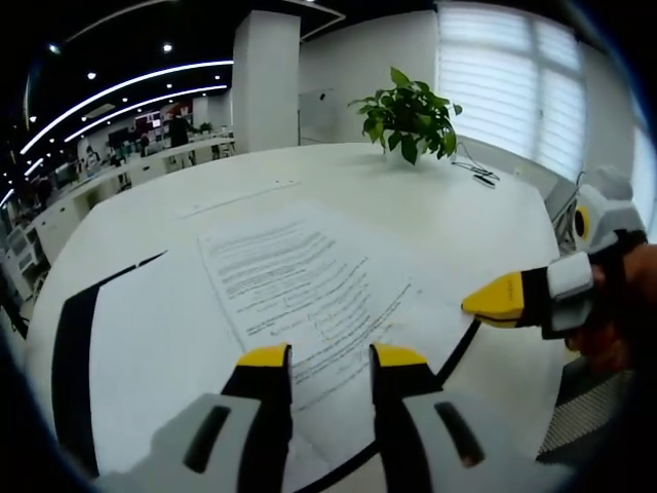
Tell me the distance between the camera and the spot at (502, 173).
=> Around 1125 mm.
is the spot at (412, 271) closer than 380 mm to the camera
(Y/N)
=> Y.
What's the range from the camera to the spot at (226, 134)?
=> Around 4157 mm.
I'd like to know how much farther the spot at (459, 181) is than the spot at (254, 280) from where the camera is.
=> Around 437 mm.
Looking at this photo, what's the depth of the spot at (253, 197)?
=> Around 406 mm.
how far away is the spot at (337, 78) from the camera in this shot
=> Around 2501 mm.
